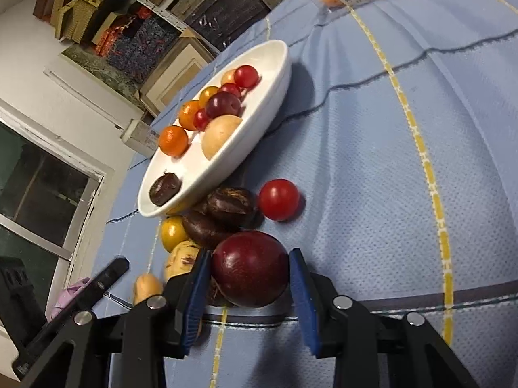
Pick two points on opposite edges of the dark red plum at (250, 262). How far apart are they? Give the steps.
Actual size ≈ 3.8 cm
Opposite edges: (250, 230), (250, 307)
Size in the image = 307 - 230 = 77 px
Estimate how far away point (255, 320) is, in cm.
14.7
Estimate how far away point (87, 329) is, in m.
0.06
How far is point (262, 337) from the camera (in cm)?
13.6
